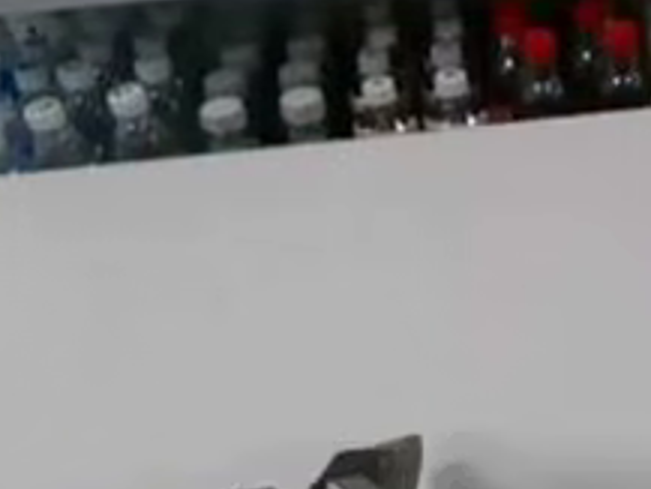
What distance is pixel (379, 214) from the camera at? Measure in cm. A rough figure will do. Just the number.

33

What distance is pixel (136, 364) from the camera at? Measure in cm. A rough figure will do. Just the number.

29

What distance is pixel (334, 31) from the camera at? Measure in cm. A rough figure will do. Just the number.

109

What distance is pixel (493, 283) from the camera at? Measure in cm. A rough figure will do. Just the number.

29

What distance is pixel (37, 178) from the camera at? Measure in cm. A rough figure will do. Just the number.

39

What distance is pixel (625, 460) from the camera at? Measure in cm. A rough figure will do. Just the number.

22

